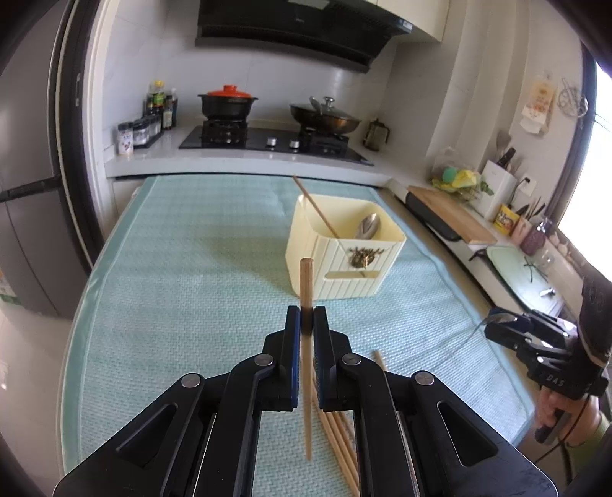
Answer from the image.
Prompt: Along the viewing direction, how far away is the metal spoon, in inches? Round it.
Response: 16

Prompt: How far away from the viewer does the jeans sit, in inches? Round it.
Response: Not in view.

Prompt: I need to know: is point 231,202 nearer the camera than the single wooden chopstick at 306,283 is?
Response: No.

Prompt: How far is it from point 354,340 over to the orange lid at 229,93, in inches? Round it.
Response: 35

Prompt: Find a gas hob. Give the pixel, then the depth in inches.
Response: 268,140, 30 inches

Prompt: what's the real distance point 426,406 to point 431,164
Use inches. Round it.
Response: 44

